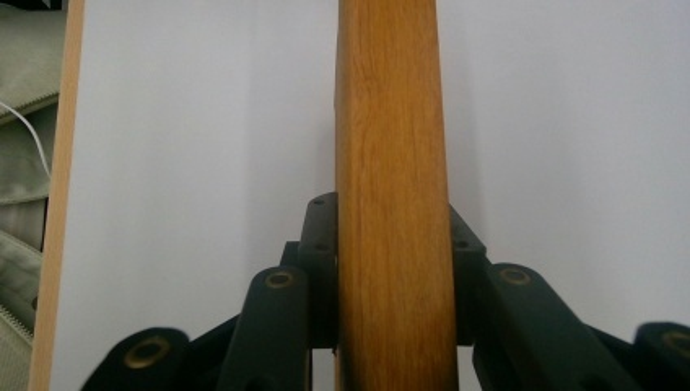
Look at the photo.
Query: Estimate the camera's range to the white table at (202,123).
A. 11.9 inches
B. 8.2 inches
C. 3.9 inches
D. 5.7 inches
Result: B
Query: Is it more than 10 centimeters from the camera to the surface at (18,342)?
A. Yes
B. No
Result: A
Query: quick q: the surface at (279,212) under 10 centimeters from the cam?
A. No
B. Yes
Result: A
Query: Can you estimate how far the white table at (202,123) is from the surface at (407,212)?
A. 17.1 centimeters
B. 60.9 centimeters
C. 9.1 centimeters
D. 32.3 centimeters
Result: A
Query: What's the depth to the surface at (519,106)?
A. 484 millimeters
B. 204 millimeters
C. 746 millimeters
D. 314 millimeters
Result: B
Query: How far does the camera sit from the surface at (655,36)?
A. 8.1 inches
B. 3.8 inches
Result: A
